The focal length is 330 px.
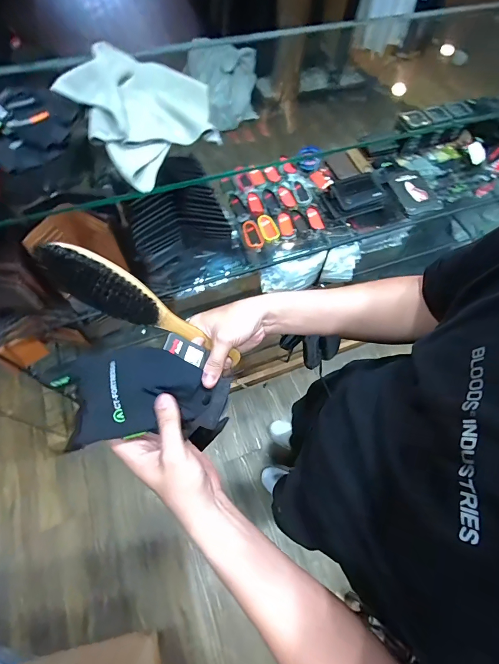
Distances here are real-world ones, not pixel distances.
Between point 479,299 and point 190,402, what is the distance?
11.22 inches

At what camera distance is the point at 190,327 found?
0.392m

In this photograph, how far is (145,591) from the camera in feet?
4.080

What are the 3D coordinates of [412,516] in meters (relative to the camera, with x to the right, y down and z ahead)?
(0.112, 0.127, 0.226)

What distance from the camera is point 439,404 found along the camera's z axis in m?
0.241

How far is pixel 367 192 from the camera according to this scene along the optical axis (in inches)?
33.13

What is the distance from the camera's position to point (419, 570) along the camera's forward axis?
8.09 inches

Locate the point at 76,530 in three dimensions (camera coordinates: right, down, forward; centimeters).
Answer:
(-68.6, 78.5, 129.8)

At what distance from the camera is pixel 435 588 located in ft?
0.621

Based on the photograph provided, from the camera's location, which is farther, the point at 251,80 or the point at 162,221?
the point at 251,80

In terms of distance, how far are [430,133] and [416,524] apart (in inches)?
45.26

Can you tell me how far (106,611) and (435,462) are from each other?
1476mm

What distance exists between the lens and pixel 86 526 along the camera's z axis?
1309 mm

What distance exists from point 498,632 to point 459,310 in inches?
8.21

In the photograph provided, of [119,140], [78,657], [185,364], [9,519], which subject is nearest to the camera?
[185,364]

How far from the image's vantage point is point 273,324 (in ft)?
1.368

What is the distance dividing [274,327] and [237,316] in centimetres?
5.5

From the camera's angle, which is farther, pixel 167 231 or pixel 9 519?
pixel 9 519

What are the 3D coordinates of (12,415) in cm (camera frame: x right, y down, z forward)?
(-108.4, 38.5, 150.0)

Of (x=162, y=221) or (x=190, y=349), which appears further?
(x=162, y=221)

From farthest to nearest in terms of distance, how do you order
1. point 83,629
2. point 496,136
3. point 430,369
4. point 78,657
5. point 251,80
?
1. point 251,80
2. point 83,629
3. point 496,136
4. point 78,657
5. point 430,369

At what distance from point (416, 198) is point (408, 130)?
23.4cm

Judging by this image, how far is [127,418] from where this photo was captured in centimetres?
32.3
